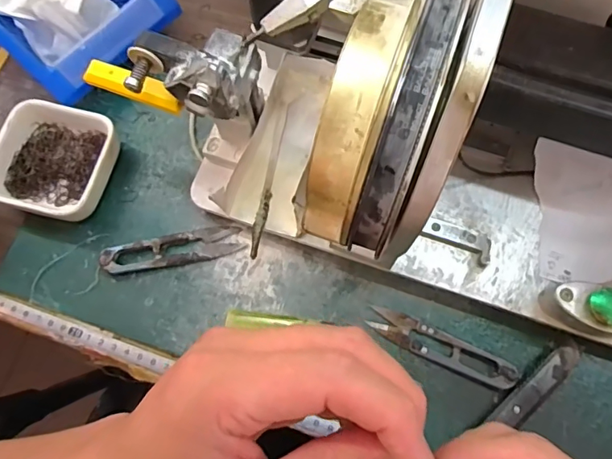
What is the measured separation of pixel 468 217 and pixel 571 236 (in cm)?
6.9

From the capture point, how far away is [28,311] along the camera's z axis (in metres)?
0.35

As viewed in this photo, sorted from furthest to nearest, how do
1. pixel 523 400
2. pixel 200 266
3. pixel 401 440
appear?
pixel 200 266
pixel 523 400
pixel 401 440

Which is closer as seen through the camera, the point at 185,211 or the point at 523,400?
the point at 523,400

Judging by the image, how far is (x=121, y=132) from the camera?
0.39 m

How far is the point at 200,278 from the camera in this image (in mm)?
357

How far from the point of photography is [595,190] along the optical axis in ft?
1.10

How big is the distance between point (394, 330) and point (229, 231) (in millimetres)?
139

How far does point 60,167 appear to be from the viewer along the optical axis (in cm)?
37.3

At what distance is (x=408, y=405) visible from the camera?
15.9 cm

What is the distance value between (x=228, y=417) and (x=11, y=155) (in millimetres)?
307

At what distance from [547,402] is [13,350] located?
107.0 centimetres

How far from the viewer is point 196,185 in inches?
13.94

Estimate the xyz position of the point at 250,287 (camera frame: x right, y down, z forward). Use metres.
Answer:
(-0.040, 0.042, 0.354)

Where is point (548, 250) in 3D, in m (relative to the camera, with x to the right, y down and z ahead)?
(0.167, 0.014, 0.332)

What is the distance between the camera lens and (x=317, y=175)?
7.79 inches

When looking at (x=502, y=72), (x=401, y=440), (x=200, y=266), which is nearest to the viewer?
(x=401, y=440)

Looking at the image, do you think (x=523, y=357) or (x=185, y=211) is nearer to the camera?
(x=523, y=357)

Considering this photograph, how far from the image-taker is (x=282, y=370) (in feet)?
0.52

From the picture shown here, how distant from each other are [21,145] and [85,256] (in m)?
0.10

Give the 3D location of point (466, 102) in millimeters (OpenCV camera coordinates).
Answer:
(55, -43, 162)

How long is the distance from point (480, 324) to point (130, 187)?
28.0 centimetres

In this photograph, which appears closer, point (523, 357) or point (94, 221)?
point (523, 357)
